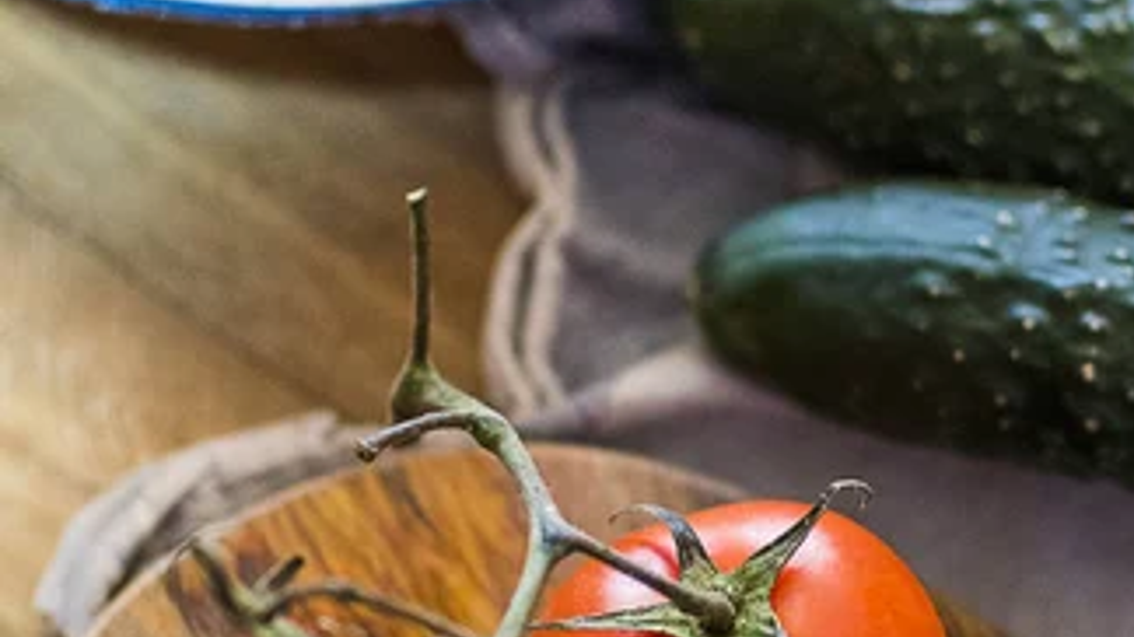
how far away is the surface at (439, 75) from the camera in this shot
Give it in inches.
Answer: 24 in.
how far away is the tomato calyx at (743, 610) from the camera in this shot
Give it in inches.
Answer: 18 in.
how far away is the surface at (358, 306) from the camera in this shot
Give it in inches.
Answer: 24 in.
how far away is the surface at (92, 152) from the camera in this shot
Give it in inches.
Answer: 24 in.
